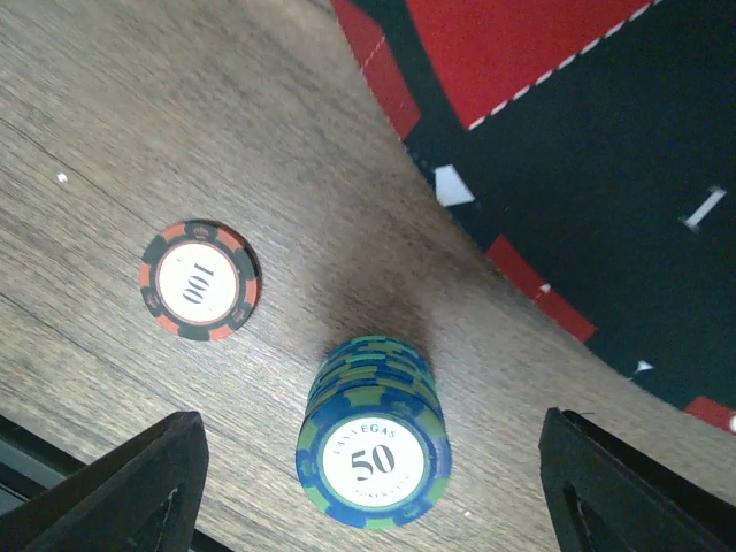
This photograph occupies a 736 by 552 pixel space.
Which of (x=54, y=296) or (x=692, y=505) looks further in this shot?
(x=54, y=296)

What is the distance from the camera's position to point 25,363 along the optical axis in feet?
0.52

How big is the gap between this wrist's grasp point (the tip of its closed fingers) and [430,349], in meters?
0.06

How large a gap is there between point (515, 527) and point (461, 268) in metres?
0.10

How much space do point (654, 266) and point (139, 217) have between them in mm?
165

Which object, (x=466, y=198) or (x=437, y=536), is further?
(x=437, y=536)

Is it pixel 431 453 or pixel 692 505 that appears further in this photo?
pixel 431 453

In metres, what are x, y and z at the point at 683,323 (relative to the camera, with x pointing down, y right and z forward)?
(0.015, 0.101, 0.141)

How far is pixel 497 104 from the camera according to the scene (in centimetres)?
13.1

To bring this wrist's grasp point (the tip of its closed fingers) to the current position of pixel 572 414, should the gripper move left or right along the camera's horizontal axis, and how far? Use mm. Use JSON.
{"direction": "right", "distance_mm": 39}

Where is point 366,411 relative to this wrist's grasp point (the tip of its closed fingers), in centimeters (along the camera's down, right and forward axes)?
(-0.1, -0.1, 1.5)

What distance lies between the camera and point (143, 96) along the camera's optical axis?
139 millimetres

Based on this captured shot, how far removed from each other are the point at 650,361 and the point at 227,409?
14.3 centimetres

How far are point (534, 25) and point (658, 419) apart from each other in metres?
0.13

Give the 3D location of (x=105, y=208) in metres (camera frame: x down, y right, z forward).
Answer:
(-0.022, -0.086, 0.147)

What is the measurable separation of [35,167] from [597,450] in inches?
6.91

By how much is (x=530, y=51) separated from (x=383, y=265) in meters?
0.08

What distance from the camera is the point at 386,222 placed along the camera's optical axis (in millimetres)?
143

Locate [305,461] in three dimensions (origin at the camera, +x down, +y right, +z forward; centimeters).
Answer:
(4.8, -1.5, 11.5)

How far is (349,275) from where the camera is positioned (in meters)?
0.15

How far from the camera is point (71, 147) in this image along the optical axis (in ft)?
0.47

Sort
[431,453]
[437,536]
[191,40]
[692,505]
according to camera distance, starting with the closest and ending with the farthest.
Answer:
[692,505] < [431,453] < [191,40] < [437,536]

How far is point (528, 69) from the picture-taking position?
12.9cm

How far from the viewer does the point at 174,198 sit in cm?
14.5

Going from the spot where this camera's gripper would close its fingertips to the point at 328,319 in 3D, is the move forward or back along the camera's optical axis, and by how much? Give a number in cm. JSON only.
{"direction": "forward", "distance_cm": 5.5}

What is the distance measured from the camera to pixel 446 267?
14.4 centimetres

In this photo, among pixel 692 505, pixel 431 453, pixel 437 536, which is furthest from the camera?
pixel 437 536
